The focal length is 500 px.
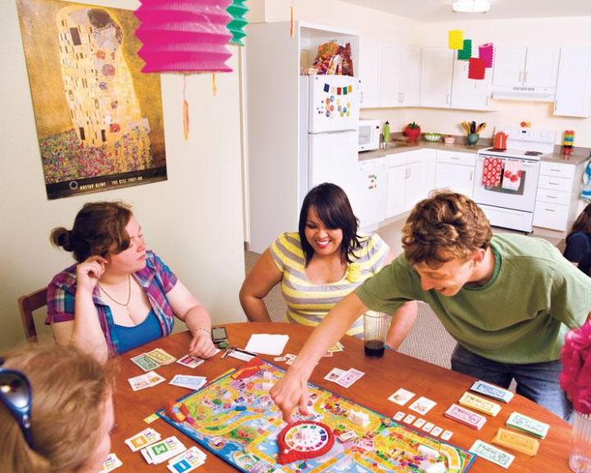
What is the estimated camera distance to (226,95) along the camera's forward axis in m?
2.93

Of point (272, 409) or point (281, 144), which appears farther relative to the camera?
point (281, 144)

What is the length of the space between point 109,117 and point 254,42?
261 centimetres

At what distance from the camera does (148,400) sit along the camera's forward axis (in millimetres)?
1503

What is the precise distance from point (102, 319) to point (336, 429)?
3.19 ft

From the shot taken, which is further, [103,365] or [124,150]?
[124,150]

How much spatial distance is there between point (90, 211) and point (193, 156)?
1.09 meters

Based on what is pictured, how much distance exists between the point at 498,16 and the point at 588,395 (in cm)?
609

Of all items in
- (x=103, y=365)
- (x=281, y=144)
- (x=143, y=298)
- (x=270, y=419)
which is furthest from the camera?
(x=281, y=144)

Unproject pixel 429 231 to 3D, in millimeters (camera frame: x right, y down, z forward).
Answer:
(348, -14, 1303)

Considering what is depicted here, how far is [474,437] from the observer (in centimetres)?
133

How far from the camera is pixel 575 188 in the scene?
5668mm

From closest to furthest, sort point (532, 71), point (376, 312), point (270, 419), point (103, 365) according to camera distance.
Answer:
point (103, 365)
point (270, 419)
point (376, 312)
point (532, 71)

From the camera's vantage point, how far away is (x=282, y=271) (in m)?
2.16

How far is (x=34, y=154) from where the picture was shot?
2.20m

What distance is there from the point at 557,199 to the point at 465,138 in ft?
5.46

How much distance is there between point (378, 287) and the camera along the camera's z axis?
5.27 ft

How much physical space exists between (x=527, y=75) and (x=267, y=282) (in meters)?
5.06

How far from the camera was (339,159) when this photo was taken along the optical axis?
499cm

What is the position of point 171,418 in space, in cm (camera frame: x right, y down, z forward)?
(-35, 51, 141)

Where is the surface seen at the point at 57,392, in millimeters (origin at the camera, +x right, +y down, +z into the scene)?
(-355, 234, 751)

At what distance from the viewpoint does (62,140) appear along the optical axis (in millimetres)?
2279
